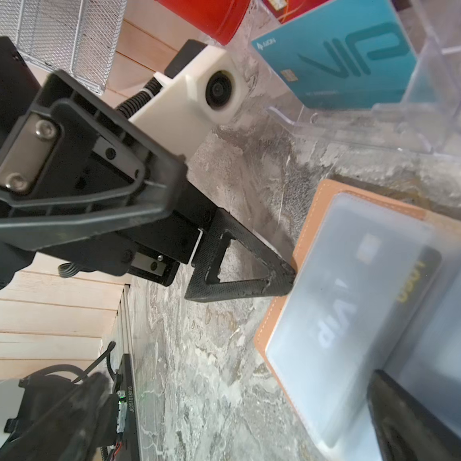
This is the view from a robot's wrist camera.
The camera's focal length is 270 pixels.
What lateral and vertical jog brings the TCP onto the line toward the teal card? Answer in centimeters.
right 4.2cm, up 10.1cm
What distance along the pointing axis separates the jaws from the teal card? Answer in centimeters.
7.1cm
